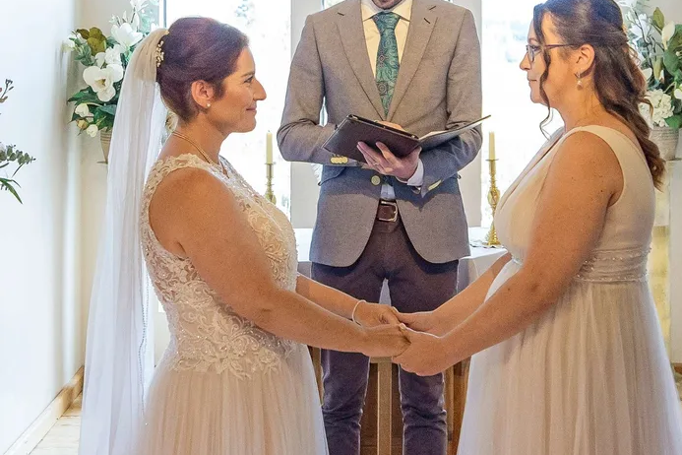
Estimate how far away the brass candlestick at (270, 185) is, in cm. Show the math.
Edge pixels: (268, 162), (271, 202)
Actual size ≈ 18.3 cm
Apparent size = √((271 − 268)² + (202 − 162)²) = 40 px
Focal length ≈ 1230 px
Distance from the camera = focal length × actual size / apparent size = 1230 × 18.3 / 40 = 562.7 cm
